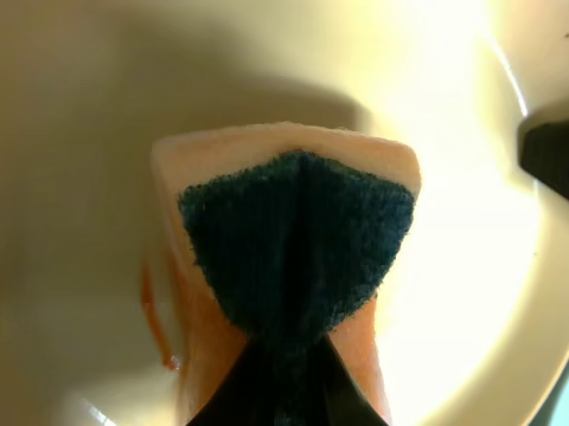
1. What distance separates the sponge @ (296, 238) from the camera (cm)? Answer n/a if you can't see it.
7.9cm.
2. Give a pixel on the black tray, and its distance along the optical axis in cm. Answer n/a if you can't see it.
n/a
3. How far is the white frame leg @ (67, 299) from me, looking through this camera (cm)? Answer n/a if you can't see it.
n/a
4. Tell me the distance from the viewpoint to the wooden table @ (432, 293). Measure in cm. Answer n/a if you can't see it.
n/a
